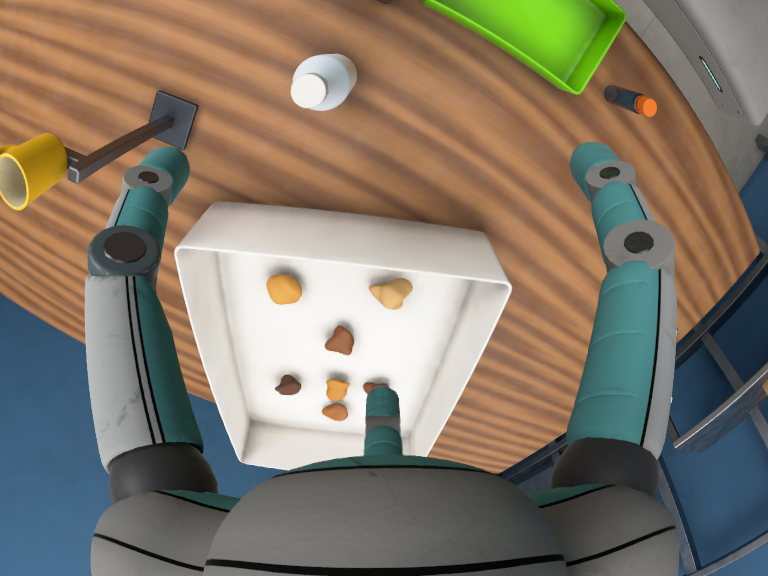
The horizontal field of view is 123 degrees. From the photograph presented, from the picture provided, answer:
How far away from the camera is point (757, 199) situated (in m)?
1.042

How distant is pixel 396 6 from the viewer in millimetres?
330

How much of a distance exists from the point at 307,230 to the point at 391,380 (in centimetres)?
40.7

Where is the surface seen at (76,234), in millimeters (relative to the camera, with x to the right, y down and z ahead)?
(-579, -101, 495)

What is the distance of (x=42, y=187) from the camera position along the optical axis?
0.209 meters

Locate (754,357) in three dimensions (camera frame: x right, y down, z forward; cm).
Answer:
(157.8, 29.6, 91.7)

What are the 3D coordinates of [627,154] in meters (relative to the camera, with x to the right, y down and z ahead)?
(0.373, -0.205, 0.435)

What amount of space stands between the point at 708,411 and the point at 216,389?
182.0 cm

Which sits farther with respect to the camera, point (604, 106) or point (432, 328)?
point (432, 328)

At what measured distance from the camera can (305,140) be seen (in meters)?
0.434

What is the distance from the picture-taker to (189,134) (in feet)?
1.348

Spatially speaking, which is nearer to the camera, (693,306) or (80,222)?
(80,222)

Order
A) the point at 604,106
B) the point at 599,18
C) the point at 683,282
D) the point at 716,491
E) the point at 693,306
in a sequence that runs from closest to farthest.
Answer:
the point at 599,18, the point at 604,106, the point at 683,282, the point at 693,306, the point at 716,491

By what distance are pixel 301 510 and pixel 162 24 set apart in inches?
21.27

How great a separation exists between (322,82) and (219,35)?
9.72 inches

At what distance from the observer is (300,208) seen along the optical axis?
1.597ft

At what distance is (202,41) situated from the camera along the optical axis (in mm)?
338

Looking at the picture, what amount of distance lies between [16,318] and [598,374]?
214.7 centimetres

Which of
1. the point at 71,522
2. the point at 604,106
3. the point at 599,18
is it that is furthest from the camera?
the point at 71,522

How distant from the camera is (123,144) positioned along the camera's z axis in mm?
293

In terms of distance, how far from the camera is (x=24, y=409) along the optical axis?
908mm

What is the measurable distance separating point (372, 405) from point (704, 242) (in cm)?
75.8

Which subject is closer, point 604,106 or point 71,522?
point 604,106
